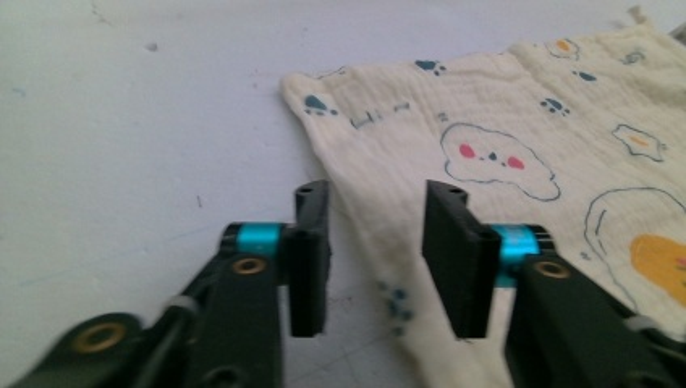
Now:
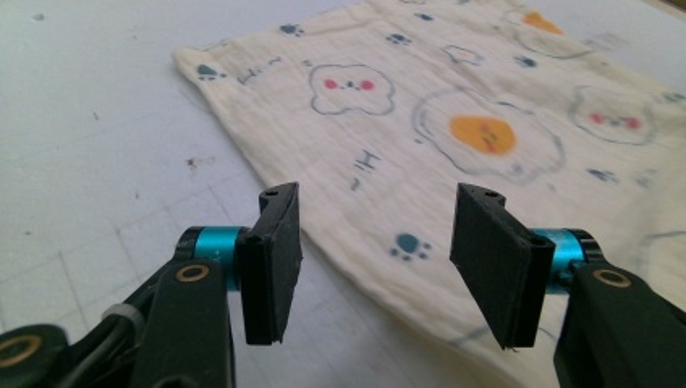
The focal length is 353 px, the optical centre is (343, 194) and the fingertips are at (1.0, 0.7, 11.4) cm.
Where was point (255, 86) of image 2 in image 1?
[372, 133]
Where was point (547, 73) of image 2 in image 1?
out of view
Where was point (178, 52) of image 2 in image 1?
[288, 78]
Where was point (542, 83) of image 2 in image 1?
out of view
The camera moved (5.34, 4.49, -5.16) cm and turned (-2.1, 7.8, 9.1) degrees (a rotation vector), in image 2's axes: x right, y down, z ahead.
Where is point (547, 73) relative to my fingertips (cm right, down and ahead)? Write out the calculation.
Same point in image 1: out of view, so can't triangulate
Depth by eye ≈ 26.5 cm
Right of the camera ≈ 15.5 cm
Down from the camera ≈ -9.2 cm
From the fingertips = (right, down, depth) - fingertips = (15.5, -9.2, 26.5) - (1.0, 0.7, 11.4) = (14.5, -9.9, 15.1) cm
Between the fingers? no
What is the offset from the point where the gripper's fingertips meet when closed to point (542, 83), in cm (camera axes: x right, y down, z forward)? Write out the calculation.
Same point in image 1: out of view, so can't triangulate
Depth by eye ≈ 25.6 cm
Right of the camera ≈ 14.6 cm
Down from the camera ≈ -8.1 cm
From the fingertips = (right, down, depth) - fingertips = (14.6, -8.1, 25.6) - (1.0, 0.7, 11.4) = (13.6, -8.8, 14.2) cm
Between the fingers? no
